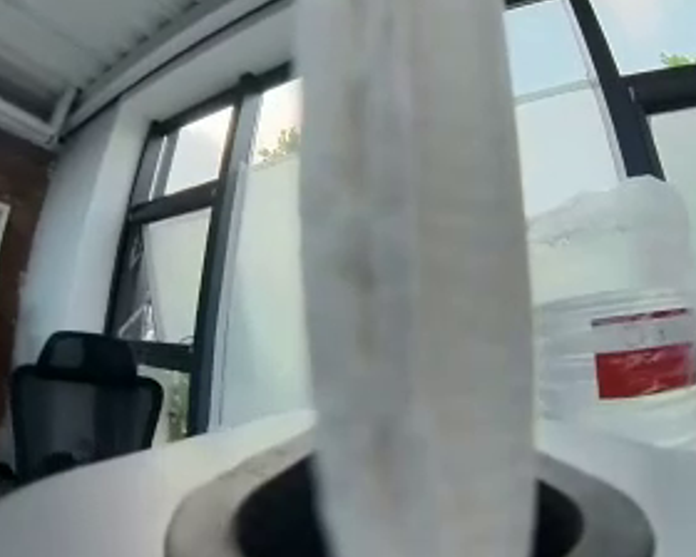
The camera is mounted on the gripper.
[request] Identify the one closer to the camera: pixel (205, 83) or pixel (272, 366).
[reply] Pixel (272, 366)
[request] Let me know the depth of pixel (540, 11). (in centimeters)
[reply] 113.8 centimeters
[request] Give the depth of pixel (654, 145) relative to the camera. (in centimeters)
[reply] 84.9 centimeters
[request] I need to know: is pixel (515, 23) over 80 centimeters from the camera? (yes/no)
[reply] Yes
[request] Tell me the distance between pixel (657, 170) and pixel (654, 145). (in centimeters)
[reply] 10.2 centimeters
